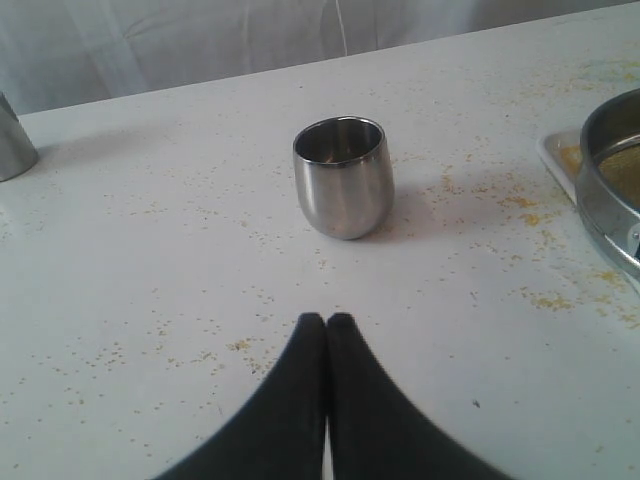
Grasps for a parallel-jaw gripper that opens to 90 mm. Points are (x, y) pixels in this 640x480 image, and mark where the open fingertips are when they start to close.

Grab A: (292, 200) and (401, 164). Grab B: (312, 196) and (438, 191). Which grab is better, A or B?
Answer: A

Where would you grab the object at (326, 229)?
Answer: [[284, 184], [403, 165]]

